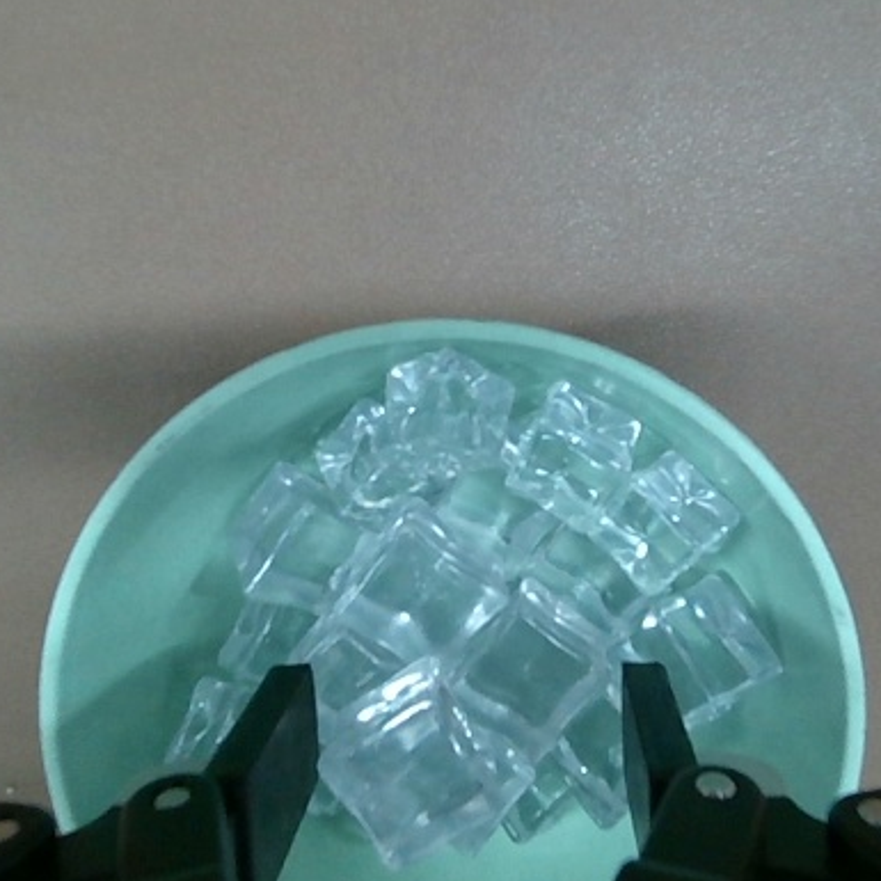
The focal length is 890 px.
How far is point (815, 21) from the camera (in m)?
0.179
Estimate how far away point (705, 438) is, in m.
0.140
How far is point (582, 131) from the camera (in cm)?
18.2
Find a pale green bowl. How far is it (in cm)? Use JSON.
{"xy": [145, 602], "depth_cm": 15.6}
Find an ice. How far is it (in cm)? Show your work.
Position in the image: (424, 781)
Edges: (356, 700), (481, 840)
Apparent span = √((481 − 356)² + (840 − 700)²) = 188 px
Real span ≈ 3.5 cm
Depth = focal length × real span ÷ apparent span = 890 × 3.5 ÷ 188 = 16.6 cm
